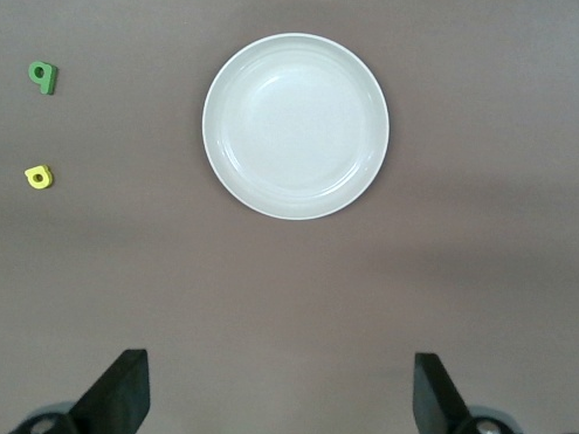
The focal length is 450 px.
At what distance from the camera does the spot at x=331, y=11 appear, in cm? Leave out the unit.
46.1

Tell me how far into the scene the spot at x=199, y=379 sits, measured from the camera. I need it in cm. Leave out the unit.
61.1

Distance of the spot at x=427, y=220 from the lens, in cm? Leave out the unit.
52.2

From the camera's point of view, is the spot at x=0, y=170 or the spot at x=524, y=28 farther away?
spot at x=0, y=170

